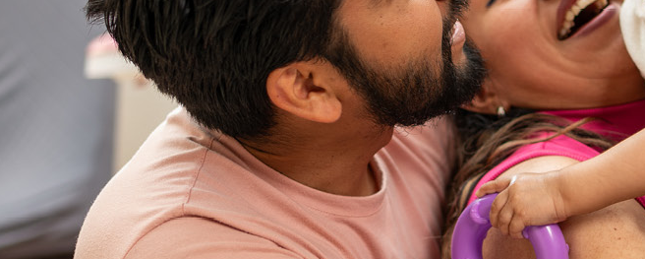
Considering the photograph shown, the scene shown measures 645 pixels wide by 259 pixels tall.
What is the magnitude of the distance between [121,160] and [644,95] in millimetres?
2313

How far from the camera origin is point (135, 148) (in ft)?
11.2

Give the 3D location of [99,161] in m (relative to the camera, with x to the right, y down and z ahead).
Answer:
(-0.54, 0.08, 2.78)

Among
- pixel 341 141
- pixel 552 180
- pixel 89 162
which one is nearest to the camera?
pixel 552 180

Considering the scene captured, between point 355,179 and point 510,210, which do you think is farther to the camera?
point 355,179

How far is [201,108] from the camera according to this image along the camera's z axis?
1156 mm

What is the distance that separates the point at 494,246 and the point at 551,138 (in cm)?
16

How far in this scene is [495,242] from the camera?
1.12m

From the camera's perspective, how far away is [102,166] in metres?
2.78

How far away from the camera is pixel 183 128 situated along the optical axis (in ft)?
3.96

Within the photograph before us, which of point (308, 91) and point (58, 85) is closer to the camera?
point (308, 91)

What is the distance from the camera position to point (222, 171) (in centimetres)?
111

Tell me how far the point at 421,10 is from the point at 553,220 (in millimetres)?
275

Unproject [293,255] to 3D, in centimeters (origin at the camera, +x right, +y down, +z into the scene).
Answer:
(-3, 12, 106)

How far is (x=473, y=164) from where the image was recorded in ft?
4.25

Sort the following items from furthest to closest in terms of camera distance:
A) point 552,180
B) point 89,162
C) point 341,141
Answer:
point 89,162 → point 341,141 → point 552,180

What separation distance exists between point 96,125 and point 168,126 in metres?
1.66

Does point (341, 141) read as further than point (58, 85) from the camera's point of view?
No

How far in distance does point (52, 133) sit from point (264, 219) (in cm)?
199

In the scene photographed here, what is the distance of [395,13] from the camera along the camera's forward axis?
3.72 ft

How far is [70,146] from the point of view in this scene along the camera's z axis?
2.87m

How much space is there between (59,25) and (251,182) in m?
2.10

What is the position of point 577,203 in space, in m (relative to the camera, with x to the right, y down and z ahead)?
(0.24, 0.07, 1.01)
